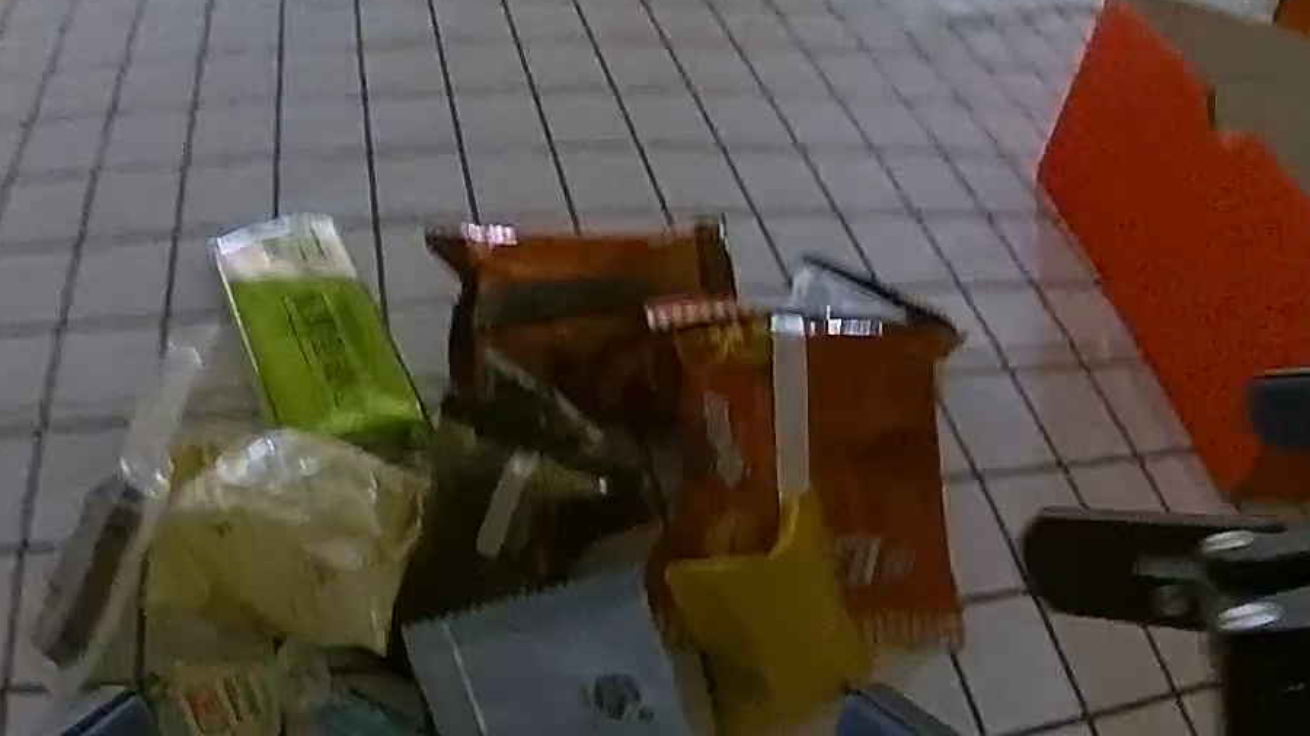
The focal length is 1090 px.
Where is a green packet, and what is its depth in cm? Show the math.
Position in the image: (334, 377)
Edges: (253, 367), (380, 313)
Span in the image = sqrt((380 - 253)**2 + (367 - 313)**2) = 138 px
Physical span ~ 4.6 cm
Distance from the camera = focal length * physical span / span in the image = 1090 * 4.6 / 138 = 36.3 cm
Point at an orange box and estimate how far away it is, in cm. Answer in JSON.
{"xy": [1272, 200], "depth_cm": 31.4}
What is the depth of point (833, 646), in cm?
28.3
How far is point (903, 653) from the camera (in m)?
0.301
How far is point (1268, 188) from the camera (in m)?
0.317
